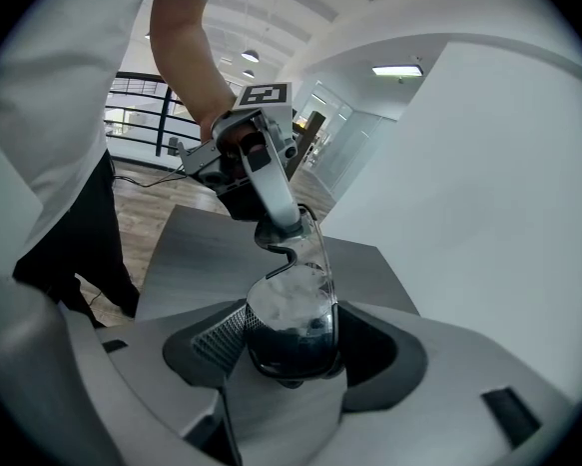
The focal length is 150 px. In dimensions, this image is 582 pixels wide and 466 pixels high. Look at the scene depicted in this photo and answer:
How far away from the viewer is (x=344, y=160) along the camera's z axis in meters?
3.441

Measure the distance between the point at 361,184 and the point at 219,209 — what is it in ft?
4.213

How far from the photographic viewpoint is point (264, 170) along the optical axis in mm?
120

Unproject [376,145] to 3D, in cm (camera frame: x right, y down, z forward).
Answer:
(184.2, -185.5, 267.6)

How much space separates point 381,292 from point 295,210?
468mm

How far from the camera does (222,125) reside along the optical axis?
12.5 centimetres

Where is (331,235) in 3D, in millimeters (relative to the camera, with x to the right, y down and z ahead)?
(261, 17, 941)

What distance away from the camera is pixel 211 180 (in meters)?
0.161

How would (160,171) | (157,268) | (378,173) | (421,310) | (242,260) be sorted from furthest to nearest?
(160,171) > (378,173) > (421,310) > (242,260) > (157,268)

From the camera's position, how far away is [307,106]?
3.184 meters

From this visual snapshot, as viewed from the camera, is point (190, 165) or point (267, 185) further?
point (190, 165)

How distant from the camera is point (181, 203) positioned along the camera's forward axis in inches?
47.76

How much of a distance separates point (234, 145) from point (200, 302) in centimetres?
21.1

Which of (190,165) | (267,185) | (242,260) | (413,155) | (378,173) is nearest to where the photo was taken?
(267,185)

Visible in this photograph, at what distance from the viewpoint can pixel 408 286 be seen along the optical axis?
19.79 inches

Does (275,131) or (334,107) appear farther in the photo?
(334,107)

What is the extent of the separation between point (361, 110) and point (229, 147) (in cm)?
462.8

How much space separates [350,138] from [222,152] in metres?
4.274

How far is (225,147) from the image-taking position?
0.464 ft

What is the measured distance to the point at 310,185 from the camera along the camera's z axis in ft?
11.068

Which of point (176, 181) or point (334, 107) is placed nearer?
point (176, 181)

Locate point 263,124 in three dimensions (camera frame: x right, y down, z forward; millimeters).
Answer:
(-28, -107, 128)

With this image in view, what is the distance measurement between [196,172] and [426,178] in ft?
2.556
